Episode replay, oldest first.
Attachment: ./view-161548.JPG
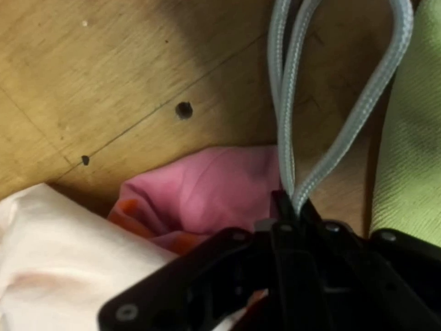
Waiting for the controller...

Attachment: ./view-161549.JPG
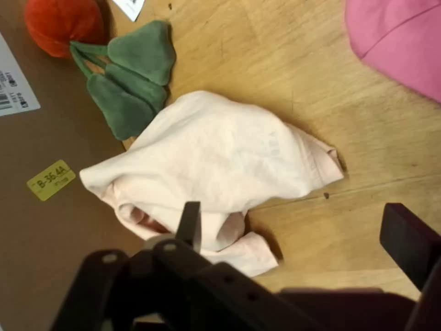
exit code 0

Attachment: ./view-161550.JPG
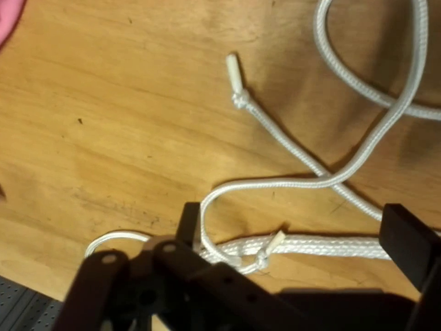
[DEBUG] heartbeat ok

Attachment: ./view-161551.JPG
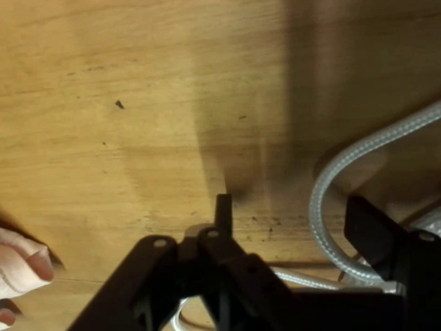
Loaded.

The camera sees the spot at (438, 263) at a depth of 96 millimetres.
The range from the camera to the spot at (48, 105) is 179 millimetres.
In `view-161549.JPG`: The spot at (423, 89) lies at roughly 243 millimetres from the camera.
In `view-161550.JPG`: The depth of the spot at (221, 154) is 235 millimetres.
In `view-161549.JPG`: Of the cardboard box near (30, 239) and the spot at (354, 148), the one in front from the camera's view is the spot at (354, 148).
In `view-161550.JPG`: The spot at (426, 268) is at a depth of 124 millimetres.
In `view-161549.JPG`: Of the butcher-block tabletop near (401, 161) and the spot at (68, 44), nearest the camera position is the butcher-block tabletop near (401, 161).
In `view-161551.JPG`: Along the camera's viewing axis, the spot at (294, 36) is 127 millimetres out.
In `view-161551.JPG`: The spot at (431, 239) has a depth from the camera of 118 millimetres.
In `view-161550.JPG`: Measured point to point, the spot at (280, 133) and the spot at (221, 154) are 48 millimetres apart.
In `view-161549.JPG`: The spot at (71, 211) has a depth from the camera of 368 millimetres.
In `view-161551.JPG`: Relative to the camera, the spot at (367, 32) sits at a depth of 120 millimetres.
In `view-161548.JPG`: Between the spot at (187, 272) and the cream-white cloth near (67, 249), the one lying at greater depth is the cream-white cloth near (67, 249).
